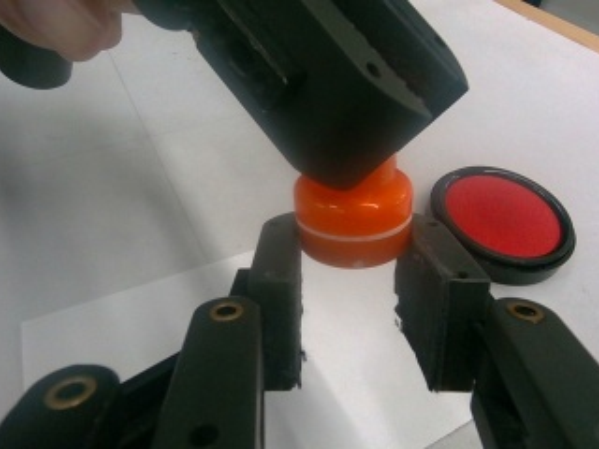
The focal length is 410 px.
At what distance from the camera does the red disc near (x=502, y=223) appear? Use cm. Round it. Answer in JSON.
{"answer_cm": 19}
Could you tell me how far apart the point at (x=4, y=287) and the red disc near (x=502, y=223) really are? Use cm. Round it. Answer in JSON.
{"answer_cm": 22}
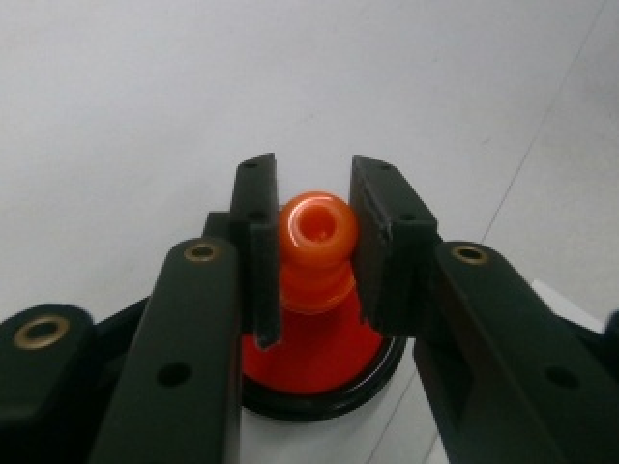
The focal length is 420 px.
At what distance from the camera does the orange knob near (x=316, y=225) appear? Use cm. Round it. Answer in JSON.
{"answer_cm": 10}
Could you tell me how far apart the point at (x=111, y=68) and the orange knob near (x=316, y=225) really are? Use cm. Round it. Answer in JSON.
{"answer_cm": 14}
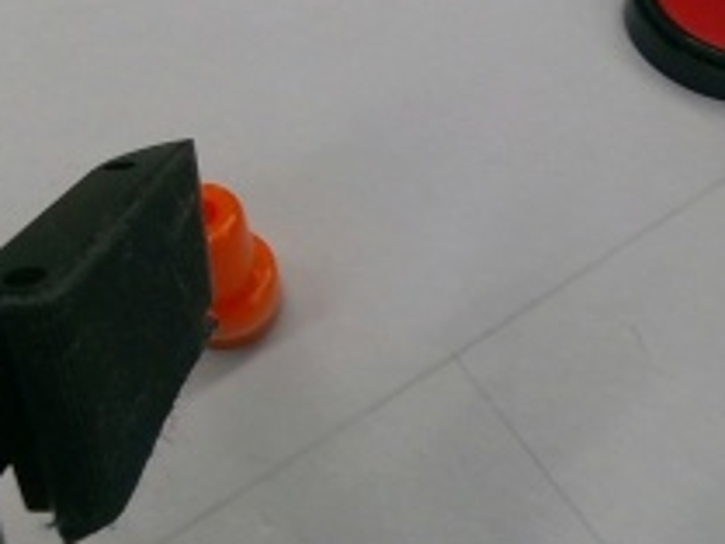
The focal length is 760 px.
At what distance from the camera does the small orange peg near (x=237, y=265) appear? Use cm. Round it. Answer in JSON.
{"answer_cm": 16}
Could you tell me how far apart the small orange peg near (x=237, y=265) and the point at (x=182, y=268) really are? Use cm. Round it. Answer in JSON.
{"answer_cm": 6}
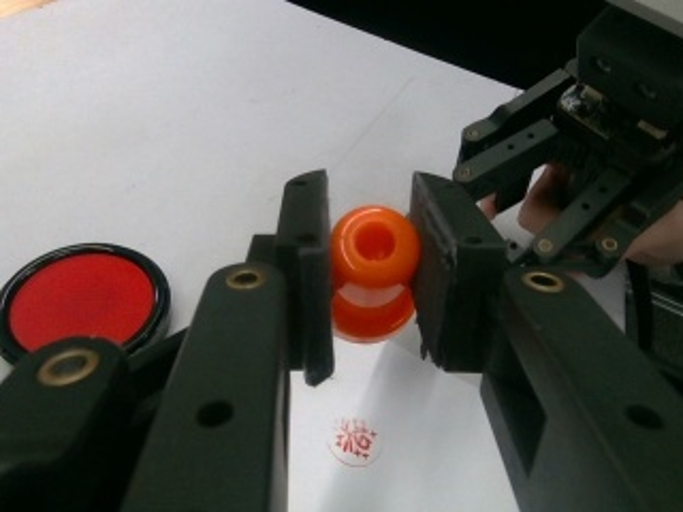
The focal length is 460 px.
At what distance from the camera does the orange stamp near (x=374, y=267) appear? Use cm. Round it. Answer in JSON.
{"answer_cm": 10}
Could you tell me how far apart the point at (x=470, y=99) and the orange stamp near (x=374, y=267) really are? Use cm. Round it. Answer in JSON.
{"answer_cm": 38}
